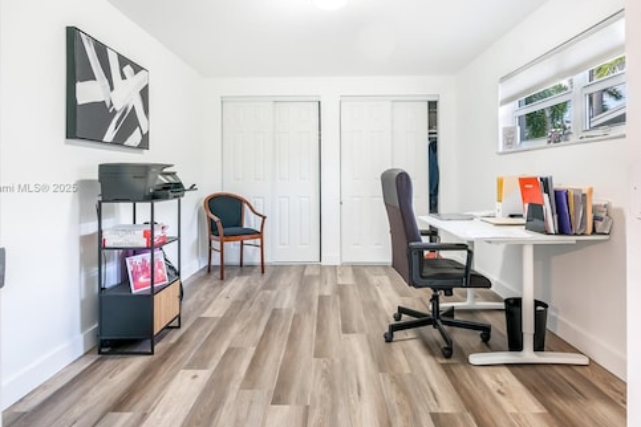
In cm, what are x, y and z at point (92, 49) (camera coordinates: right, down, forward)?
(-149, -108, 237)

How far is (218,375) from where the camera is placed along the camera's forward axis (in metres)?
2.15

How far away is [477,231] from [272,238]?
10.1ft

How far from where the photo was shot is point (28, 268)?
2.03m

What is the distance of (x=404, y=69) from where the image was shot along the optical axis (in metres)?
4.22

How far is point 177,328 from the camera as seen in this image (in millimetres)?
2834

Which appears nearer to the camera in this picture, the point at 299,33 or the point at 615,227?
the point at 615,227

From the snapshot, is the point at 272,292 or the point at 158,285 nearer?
the point at 158,285

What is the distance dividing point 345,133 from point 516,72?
215 cm

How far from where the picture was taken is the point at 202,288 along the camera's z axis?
3.85 m

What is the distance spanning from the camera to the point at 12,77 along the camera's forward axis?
1.88 metres

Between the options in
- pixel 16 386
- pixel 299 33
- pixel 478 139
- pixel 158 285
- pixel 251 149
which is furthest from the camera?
pixel 251 149

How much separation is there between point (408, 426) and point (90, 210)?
7.60ft

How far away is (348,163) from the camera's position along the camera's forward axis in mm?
4709

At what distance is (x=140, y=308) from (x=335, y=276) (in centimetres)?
225

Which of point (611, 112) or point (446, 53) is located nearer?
point (611, 112)

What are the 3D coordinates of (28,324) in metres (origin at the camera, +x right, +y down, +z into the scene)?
(-1.55, 0.58, 2.04)

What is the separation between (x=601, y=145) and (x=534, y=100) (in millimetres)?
909

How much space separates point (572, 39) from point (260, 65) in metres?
3.01

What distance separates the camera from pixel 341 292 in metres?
3.66

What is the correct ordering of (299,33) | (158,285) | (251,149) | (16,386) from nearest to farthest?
(16,386), (158,285), (299,33), (251,149)

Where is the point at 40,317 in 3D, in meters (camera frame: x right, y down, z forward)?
(-1.55, 0.57, 2.13)

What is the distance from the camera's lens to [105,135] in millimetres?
2543
